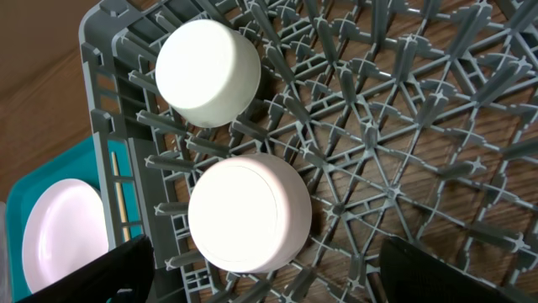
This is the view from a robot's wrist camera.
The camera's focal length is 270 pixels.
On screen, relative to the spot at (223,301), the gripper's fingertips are higher.
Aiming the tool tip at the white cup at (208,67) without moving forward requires 2.3 inches to the left and 1.3 inches up.
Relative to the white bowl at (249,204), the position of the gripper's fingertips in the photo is lower.
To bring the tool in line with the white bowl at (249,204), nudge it left.
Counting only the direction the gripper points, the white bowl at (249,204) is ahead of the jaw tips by 4.6 inches.
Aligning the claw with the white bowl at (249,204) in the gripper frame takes 0.6 inches to the left and 2.5 inches down.
